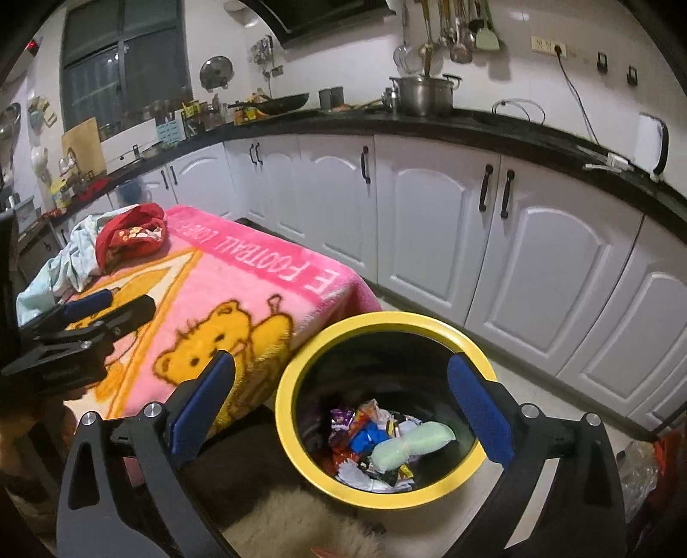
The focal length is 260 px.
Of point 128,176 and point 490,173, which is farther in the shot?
point 128,176

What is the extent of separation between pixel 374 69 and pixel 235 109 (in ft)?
4.239

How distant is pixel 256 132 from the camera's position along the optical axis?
44.58 inches

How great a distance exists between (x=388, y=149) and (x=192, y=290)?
64.3 cm

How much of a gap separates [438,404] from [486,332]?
0.487m

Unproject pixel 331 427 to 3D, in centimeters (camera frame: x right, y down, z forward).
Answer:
(-1.8, 25.4, 41.1)

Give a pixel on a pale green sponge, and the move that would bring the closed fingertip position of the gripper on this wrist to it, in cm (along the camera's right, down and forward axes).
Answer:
(412, 444), offset (10.6, 20.8, 20.1)

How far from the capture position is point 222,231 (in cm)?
55.7

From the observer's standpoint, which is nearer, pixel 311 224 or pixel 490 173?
pixel 490 173

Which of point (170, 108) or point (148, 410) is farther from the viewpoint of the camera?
point (170, 108)

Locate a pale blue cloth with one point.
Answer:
(65,266)

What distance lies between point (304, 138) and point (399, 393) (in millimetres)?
947

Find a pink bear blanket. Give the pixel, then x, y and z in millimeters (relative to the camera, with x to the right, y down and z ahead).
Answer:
(241, 279), at (-161, -3, 401)

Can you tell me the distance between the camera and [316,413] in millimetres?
381

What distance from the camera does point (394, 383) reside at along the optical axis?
45.5cm

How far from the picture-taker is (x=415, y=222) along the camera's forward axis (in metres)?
0.781

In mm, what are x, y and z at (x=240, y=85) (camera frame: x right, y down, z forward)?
(-873, -1696, 1687)

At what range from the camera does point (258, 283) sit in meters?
0.390

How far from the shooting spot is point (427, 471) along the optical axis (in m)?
0.363

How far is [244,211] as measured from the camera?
5.714 feet

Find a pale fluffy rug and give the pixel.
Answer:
[301,524]

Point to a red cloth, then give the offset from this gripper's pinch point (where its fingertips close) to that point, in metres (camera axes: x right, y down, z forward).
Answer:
[129,236], offset (-0.481, -0.138, 0.318)
